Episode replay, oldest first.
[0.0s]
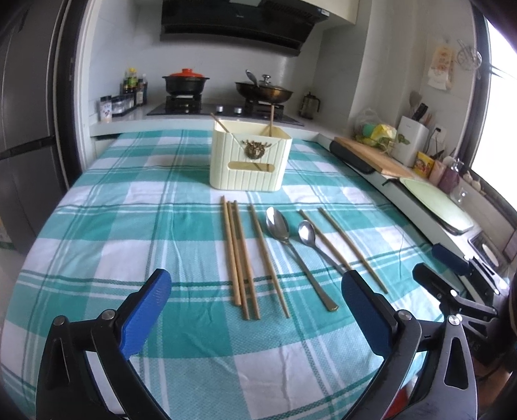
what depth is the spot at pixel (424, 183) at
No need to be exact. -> Somewhere near 61cm.
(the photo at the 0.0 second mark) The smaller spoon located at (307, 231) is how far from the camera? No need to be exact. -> About 33cm.
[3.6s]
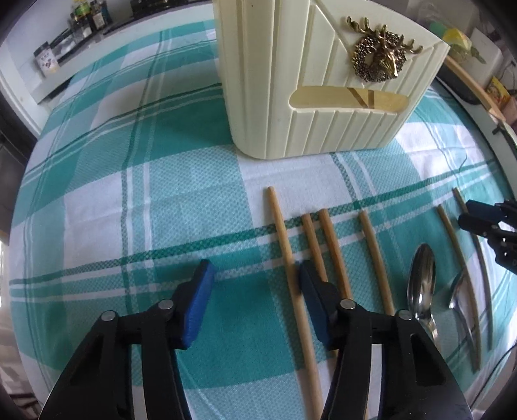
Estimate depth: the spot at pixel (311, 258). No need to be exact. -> Roughly 13cm from the viewpoint.
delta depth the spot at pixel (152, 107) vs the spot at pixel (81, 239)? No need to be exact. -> It's 6cm farther away.
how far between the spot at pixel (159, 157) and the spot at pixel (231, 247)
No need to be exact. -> Just about 10cm.
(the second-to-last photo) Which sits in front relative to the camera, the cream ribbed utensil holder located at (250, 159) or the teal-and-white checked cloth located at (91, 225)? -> That's the teal-and-white checked cloth.
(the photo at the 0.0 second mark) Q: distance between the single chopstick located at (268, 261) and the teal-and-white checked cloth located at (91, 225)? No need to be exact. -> I get 31cm.
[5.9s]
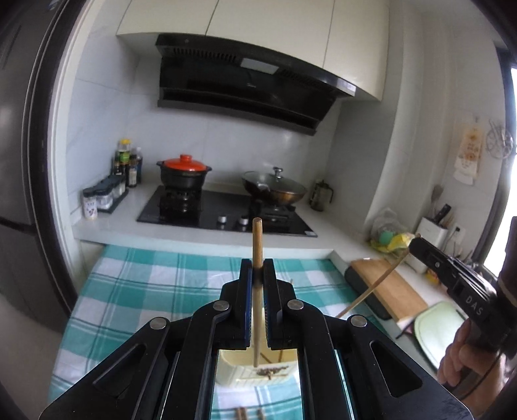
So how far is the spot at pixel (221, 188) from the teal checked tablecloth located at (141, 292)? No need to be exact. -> It's about 80cm.
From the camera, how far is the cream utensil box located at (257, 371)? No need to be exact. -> I'd estimate 26cm.
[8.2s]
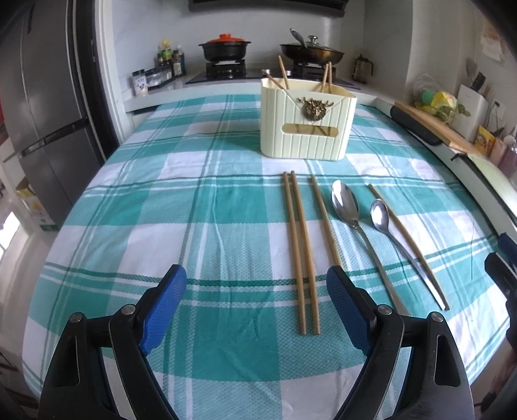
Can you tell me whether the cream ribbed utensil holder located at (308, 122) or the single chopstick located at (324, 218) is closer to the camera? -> The single chopstick.
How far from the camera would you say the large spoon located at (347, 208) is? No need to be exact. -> It's 25cm away.
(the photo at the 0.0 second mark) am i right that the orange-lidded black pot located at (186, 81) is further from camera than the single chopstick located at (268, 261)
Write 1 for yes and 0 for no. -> 1
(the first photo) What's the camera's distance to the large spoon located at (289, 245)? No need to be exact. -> The large spoon located at (289, 245) sits about 32cm away.
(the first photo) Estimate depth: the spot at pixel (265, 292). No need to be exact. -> Depth: 25cm.
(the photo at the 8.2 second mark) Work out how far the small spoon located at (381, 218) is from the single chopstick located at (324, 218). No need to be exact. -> I'd say 8cm.
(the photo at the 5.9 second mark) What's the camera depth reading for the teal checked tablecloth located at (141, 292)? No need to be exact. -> Estimated at 45cm.
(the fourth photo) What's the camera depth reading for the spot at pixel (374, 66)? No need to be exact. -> The camera is 84cm from the spot at pixel (374, 66).
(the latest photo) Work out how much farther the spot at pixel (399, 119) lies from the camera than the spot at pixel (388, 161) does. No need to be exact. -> 16cm, approximately.
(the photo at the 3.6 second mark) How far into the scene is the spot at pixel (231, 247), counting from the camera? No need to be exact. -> Around 13cm.
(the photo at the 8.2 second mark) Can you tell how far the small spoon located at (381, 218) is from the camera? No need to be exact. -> Looks like 24cm.
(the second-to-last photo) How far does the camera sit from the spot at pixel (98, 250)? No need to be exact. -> 57cm or so.
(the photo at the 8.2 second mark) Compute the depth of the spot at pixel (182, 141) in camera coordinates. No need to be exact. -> 41cm, roughly.
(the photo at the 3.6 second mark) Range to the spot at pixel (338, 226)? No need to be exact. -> The depth is 13cm.
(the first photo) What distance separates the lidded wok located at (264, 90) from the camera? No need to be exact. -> 88cm.
